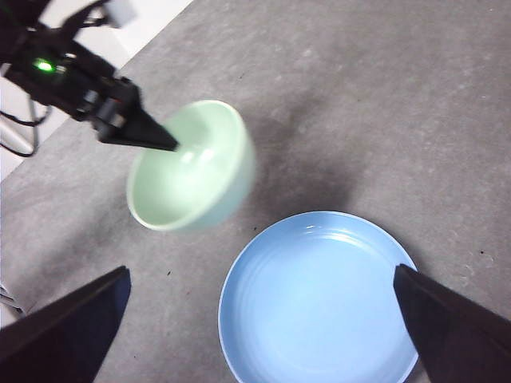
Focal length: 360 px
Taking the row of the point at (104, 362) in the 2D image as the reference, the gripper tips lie above it.
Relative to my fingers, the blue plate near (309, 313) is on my right.
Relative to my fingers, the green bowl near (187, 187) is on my left.
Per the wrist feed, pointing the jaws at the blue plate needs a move down.
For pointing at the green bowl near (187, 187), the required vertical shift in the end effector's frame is down.
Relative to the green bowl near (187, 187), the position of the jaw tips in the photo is lower.
